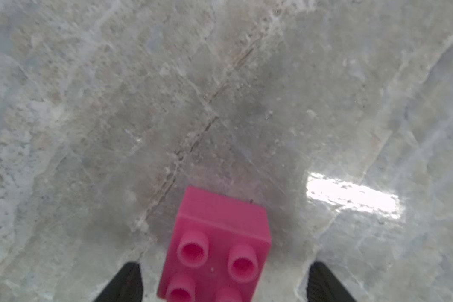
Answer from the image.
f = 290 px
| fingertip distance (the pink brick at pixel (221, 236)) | 0.016 m |
